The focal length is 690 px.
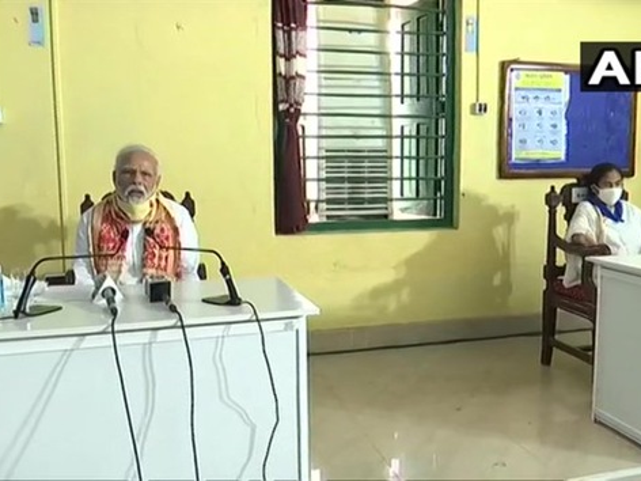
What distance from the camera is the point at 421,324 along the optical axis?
415cm

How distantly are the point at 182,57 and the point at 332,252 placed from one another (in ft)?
4.38

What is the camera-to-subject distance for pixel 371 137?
400cm

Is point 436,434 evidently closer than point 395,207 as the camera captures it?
Yes

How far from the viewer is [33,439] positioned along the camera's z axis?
1.77 m

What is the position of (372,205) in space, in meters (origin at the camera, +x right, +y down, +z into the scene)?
(0.31, -0.21, 4.09)

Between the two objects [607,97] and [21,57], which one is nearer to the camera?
[21,57]

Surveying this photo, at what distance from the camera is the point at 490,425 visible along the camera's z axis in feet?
9.34

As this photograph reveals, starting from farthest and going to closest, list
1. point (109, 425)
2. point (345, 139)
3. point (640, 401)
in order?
1. point (345, 139)
2. point (640, 401)
3. point (109, 425)

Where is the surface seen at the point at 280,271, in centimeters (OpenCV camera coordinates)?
(-23, 17, 387)

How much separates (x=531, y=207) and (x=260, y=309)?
2.78 meters

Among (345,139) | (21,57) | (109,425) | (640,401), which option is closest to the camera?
(109,425)

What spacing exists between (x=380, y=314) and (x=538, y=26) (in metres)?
1.97

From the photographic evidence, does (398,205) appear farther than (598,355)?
Yes

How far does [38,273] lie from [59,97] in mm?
880

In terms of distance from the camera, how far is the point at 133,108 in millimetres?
3535

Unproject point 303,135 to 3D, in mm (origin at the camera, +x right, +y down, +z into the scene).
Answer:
(-96, -594, 3872)

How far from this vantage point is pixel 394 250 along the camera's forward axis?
4063 millimetres

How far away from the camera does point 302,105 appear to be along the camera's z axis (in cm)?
382

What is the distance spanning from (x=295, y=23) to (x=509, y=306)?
2149 millimetres

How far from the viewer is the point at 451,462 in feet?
8.24

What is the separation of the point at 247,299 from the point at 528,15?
2950 millimetres

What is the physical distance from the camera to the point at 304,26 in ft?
12.3
